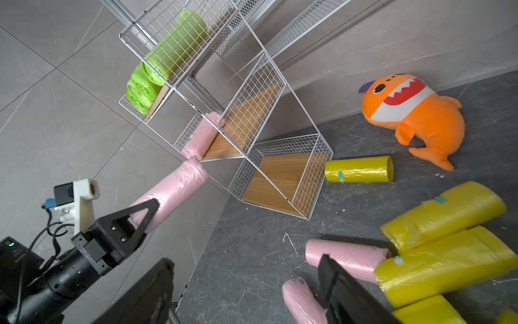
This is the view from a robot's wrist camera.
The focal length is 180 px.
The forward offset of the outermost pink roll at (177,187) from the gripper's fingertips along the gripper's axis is 7 inches.
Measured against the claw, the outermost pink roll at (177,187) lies left.
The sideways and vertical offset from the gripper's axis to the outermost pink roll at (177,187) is 5 inches left and 3 inches down.
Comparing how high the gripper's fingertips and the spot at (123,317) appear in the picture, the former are higher.
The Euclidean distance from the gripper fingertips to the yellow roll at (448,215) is 13 inches.
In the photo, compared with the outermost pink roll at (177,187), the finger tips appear lower.
